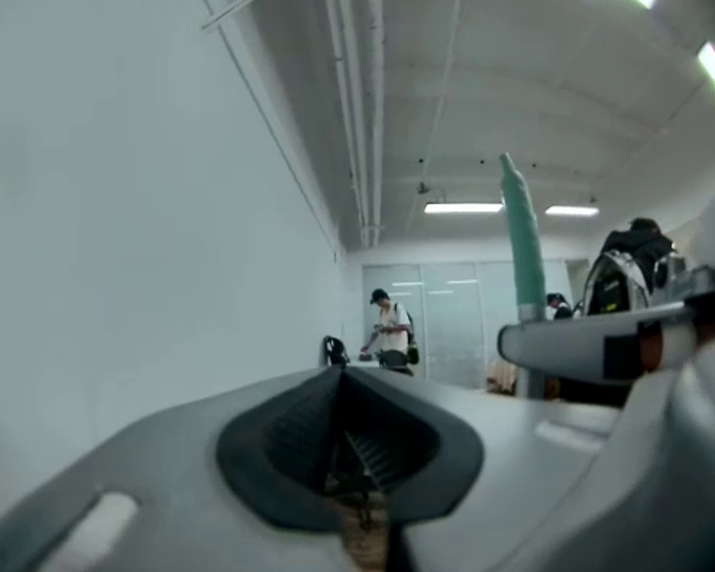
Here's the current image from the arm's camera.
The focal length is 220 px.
The extra depth of pixel x=497, y=275 over pixel x=155, y=215 is three hundred forty-nine centimetres.
The extra depth of pixel x=498, y=113 over the teal grip @ x=520, y=241 is one hundred ninety-seven centimetres.
The extra depth of pixel x=339, y=168 over pixel x=329, y=186 is forty-three centimetres.
The extra depth of pixel x=229, y=242 over pixel x=159, y=284 is twenty-seven centimetres.
